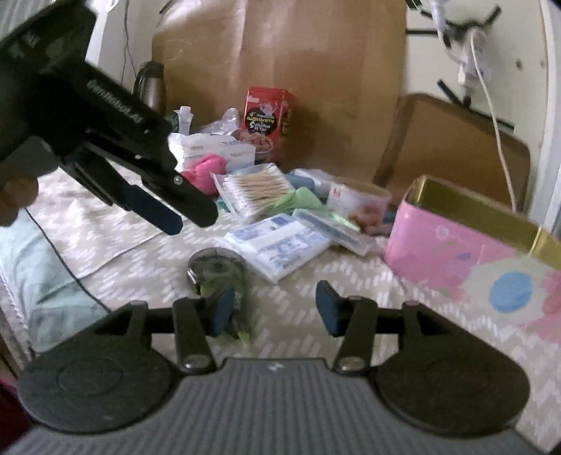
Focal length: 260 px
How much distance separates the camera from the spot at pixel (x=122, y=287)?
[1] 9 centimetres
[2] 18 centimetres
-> [2] 18 centimetres
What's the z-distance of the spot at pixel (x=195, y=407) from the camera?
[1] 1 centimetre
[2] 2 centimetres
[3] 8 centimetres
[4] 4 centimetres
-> [4] 4 centimetres
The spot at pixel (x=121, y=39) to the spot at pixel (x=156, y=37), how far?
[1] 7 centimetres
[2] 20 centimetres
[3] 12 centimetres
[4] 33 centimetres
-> [3] 12 centimetres
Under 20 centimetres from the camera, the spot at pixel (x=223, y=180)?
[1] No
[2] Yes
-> [1] No
